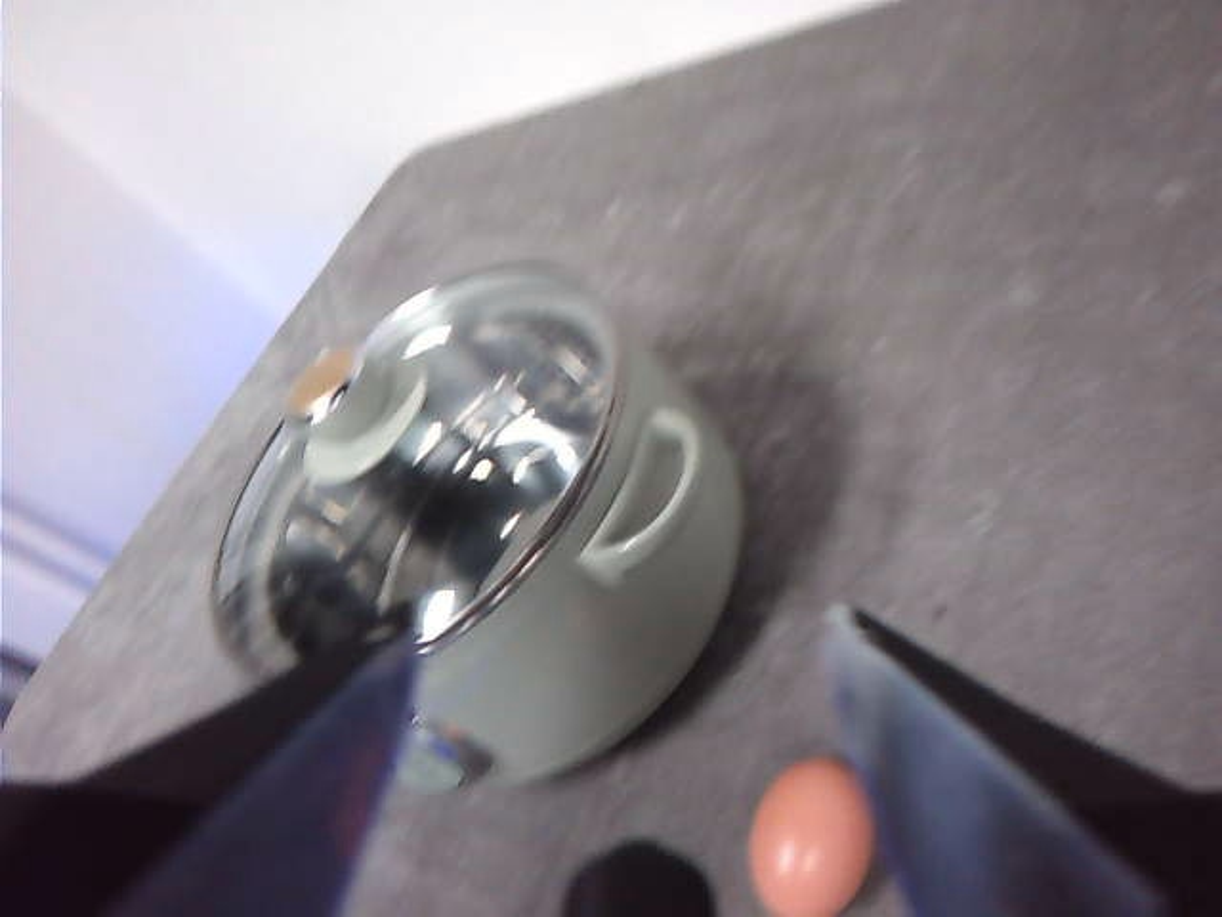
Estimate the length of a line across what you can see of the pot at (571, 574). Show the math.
Actual size ~ 21.2 cm
Edges: (293, 389), (685, 674)
Size in pixels = sqrt((685 - 293)**2 + (674 - 389)**2) = 485 px
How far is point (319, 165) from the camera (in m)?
1.113
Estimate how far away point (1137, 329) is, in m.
0.399
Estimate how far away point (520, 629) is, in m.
0.328
